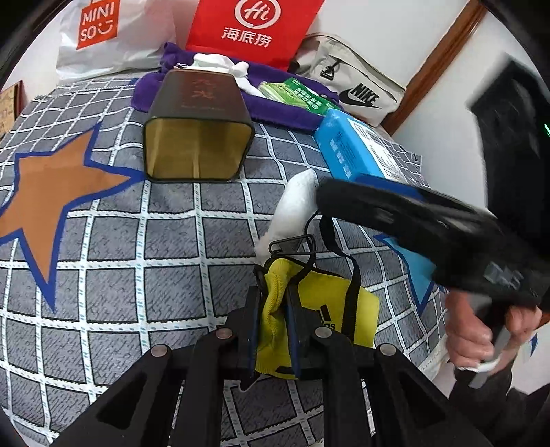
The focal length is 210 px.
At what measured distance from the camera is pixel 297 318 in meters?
0.087

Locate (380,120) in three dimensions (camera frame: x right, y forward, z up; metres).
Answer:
(0.320, 0.493, 0.350)

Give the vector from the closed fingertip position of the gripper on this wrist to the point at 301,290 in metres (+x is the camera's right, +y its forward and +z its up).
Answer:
(0.020, 0.004, 0.001)

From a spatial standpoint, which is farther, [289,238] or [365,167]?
[365,167]

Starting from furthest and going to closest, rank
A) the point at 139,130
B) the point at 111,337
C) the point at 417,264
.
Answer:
1. the point at 417,264
2. the point at 139,130
3. the point at 111,337

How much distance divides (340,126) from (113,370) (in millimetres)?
315

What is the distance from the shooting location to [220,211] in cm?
16.0

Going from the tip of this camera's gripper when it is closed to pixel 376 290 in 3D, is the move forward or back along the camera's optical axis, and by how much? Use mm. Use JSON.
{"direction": "forward", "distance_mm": 55}

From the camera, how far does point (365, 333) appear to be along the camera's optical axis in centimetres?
13.0

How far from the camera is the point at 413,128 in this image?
22.49 inches

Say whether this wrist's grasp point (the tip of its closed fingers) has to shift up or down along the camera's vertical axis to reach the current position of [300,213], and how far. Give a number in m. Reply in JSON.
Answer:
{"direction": "up", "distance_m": 0.051}

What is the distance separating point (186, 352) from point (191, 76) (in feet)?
0.715

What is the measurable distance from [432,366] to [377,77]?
620mm

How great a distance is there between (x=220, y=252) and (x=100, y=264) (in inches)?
3.37

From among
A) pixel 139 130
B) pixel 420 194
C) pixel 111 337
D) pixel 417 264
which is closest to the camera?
pixel 111 337

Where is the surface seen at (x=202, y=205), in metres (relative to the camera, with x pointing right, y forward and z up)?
(-0.053, 0.157, 0.026)

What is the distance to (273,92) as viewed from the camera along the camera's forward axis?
274 mm

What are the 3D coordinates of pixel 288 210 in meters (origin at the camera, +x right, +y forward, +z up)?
(0.011, 0.131, 0.018)

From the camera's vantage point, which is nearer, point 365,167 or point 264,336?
point 264,336

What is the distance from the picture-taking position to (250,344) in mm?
72

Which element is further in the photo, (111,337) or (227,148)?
(227,148)

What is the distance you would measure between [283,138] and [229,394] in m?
0.271

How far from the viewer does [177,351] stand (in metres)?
0.068

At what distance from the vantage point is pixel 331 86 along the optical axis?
387 mm

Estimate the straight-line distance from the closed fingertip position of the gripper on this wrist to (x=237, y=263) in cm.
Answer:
3.3

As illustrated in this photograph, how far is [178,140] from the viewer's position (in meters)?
0.126

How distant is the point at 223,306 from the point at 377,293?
0.147m
